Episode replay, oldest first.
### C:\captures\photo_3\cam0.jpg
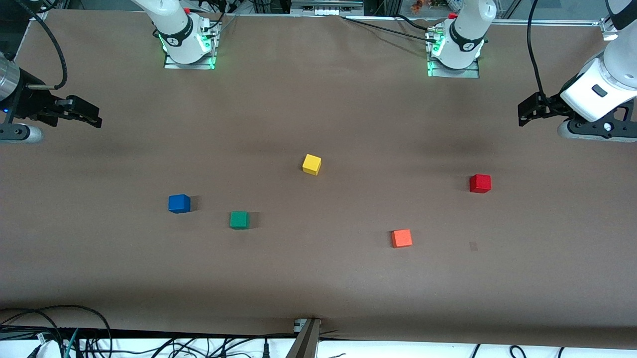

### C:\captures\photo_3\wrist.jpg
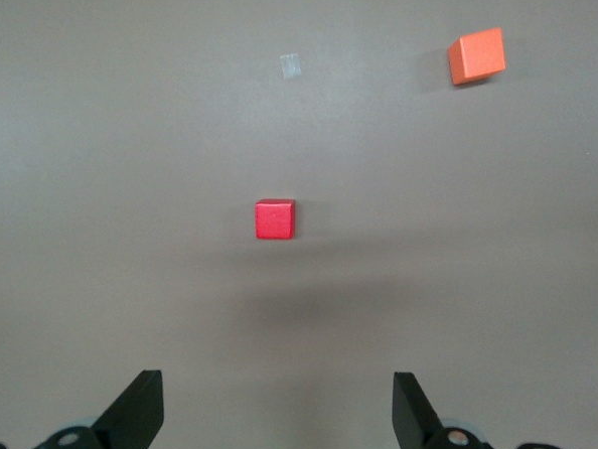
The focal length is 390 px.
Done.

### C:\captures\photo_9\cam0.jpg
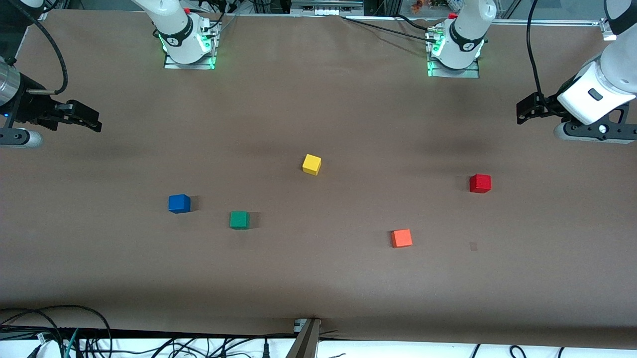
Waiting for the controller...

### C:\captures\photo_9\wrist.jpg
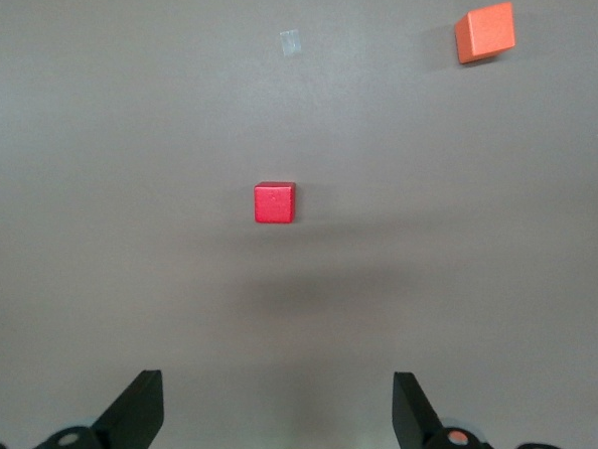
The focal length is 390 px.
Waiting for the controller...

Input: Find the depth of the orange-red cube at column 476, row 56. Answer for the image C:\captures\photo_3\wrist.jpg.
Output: approx. 472 millimetres
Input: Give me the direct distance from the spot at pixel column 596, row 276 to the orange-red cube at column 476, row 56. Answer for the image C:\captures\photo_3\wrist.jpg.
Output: approx. 362 millimetres
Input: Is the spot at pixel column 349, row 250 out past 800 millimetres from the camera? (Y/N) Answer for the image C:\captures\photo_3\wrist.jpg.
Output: N
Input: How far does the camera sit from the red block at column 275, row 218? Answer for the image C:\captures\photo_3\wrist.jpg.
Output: approx. 520 millimetres
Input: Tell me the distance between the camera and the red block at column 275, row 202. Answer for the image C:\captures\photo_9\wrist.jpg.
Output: approx. 508 millimetres
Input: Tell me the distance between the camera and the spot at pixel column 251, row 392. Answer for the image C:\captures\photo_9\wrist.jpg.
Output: approx. 626 millimetres
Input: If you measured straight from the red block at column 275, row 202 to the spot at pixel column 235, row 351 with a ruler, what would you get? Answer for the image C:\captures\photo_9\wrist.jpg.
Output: approx. 261 millimetres
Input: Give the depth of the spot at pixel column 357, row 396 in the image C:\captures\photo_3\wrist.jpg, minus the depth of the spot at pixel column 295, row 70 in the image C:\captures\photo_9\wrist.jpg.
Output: 92 millimetres
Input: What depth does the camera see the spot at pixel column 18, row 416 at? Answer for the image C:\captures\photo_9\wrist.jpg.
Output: approx. 664 millimetres
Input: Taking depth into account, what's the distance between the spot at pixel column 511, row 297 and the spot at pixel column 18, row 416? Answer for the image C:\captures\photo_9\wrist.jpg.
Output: approx. 831 millimetres
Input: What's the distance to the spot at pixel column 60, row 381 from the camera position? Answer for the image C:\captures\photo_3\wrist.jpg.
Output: approx. 640 millimetres
